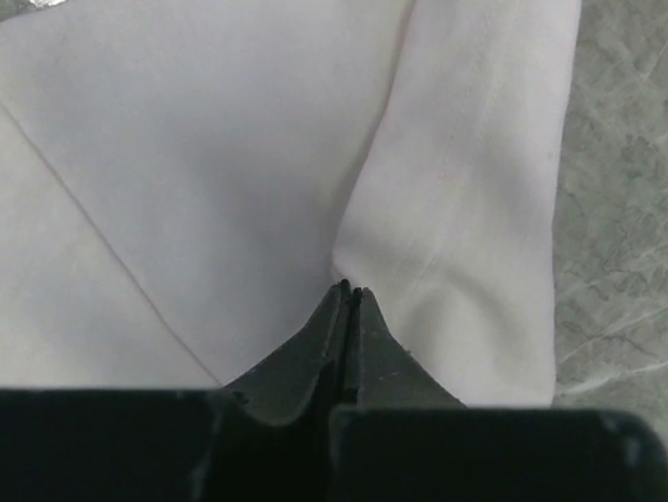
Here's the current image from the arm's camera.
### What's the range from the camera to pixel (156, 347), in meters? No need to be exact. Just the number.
0.15

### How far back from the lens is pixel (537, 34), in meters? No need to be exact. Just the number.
0.15

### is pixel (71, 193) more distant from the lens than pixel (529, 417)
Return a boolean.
true

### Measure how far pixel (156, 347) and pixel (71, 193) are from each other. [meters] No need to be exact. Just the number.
0.04

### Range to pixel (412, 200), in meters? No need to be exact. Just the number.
0.15

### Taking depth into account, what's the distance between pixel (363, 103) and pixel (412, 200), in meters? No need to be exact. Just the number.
0.03

